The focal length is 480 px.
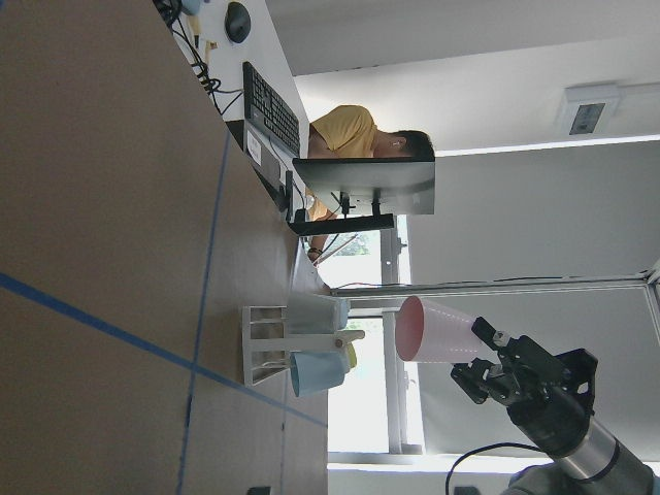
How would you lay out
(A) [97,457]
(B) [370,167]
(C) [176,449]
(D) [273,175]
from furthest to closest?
1. (D) [273,175]
2. (B) [370,167]
3. (C) [176,449]
4. (A) [97,457]

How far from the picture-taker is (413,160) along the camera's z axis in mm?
1032

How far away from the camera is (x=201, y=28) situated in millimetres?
970

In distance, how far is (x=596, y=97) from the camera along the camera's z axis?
2.33 metres

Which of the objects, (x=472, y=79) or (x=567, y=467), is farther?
(x=472, y=79)

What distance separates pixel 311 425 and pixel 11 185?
0.97m

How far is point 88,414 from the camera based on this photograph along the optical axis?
0.45 meters

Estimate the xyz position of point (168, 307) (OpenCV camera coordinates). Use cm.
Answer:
(-20.4, 7.2, 60.4)

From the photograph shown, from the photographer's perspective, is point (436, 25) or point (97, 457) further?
point (436, 25)

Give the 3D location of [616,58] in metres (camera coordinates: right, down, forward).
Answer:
(1.307, -0.880, 2.184)

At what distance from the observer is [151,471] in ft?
1.77

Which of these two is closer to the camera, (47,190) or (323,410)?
(47,190)

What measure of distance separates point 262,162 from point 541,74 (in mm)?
1811

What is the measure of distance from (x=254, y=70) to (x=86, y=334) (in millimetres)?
927

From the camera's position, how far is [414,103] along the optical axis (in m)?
2.54

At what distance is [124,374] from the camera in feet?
1.67

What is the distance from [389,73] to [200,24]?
1.55 metres

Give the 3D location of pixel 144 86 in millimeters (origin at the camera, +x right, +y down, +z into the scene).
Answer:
(-224, -198, 578)

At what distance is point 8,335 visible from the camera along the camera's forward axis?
375mm

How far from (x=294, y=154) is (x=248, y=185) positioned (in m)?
0.66

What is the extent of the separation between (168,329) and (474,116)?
2401mm

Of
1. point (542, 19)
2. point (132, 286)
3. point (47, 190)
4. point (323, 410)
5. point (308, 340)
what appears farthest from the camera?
point (542, 19)

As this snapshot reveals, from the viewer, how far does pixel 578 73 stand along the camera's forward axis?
90.21 inches
